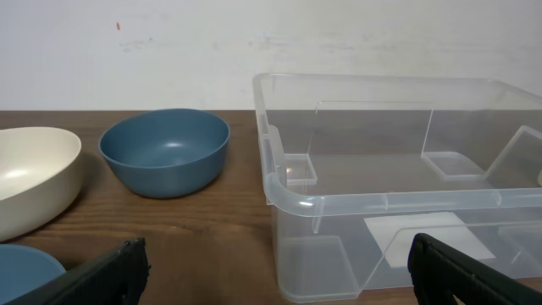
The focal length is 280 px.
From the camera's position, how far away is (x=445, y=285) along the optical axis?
0.077m

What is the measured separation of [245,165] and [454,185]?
312 mm

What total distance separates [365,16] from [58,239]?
22.98 inches

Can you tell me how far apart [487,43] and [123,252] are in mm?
738

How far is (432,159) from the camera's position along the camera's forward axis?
45.2 cm

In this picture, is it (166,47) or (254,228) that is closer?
(254,228)

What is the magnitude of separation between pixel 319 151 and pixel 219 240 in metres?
0.219

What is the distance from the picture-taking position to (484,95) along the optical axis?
417 mm

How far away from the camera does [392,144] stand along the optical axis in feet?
1.476

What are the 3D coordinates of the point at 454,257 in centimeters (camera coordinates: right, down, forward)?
(4.9, 2.8, 7.4)

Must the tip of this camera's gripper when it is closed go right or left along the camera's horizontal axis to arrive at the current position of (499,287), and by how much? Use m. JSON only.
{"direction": "right", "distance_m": 0.050}

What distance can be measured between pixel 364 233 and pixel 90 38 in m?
0.576

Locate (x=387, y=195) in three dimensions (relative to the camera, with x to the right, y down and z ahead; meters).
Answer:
(0.074, 0.027, 0.176)

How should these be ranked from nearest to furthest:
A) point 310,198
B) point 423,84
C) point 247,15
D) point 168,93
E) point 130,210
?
point 310,198, point 130,210, point 423,84, point 247,15, point 168,93

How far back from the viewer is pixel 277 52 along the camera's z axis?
54.2 cm

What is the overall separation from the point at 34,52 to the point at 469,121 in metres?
0.774

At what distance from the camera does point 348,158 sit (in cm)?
45.4

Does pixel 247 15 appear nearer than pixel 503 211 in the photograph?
No

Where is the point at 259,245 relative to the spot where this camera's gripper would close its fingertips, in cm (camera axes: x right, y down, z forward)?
(-1.3, 6.5, 19.9)

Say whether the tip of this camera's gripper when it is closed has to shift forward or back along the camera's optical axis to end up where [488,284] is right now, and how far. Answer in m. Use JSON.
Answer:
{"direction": "back", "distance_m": 0.034}

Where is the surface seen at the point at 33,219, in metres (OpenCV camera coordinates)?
(-0.244, 0.068, 0.277)

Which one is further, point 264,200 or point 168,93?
point 168,93

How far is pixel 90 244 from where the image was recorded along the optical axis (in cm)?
28.4

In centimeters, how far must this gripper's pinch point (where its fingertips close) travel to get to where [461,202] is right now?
14.3

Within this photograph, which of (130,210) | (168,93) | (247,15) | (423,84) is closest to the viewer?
(130,210)

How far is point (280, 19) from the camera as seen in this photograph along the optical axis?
51.1 cm

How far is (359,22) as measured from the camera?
52.5 cm
